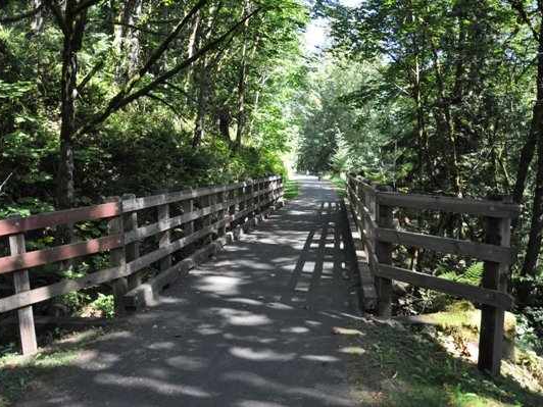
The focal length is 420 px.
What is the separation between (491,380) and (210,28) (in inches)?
354

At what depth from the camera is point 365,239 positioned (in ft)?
23.8

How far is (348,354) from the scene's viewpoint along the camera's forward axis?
396 cm

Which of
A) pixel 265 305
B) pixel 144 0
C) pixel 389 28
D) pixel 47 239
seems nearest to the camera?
pixel 265 305

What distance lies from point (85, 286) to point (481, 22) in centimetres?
1022

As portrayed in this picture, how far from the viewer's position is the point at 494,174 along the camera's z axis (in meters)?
10.6

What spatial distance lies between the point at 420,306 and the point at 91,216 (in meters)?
4.68

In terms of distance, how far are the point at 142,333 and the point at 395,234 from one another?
2949 mm

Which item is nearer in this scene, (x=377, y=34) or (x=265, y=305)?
(x=265, y=305)

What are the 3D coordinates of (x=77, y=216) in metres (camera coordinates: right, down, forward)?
(-2.05, 0.14, 4.51)

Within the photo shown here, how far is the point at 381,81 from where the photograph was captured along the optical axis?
13.2 meters

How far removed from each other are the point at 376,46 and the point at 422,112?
2308 mm

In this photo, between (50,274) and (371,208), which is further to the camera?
(371,208)

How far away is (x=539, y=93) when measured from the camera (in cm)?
843

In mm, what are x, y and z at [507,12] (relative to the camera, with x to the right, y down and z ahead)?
(5124, -4139, 9137)

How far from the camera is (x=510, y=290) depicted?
936 centimetres

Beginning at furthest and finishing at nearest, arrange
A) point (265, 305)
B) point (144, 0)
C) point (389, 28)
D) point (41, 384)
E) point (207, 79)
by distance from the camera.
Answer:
point (144, 0)
point (207, 79)
point (389, 28)
point (265, 305)
point (41, 384)

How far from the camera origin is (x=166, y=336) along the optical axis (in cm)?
440

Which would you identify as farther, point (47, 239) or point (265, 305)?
point (47, 239)

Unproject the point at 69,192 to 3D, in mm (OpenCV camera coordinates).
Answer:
(-2948, -164, 6259)

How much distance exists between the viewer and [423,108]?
10.6m

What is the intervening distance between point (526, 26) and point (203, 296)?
1017 centimetres

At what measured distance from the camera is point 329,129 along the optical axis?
6438 centimetres
